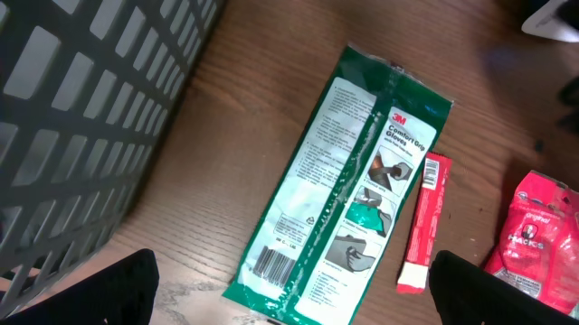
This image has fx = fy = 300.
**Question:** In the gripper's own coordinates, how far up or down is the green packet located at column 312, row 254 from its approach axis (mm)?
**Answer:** down by 147

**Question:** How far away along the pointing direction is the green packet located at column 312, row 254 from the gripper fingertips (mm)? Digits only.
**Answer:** 161

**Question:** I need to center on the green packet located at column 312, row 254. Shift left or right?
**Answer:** right

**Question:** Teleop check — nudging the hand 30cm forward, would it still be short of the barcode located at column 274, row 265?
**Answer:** Nope.

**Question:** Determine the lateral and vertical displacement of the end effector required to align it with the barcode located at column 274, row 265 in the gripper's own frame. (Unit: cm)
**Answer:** left by 1.7, then down by 15.6

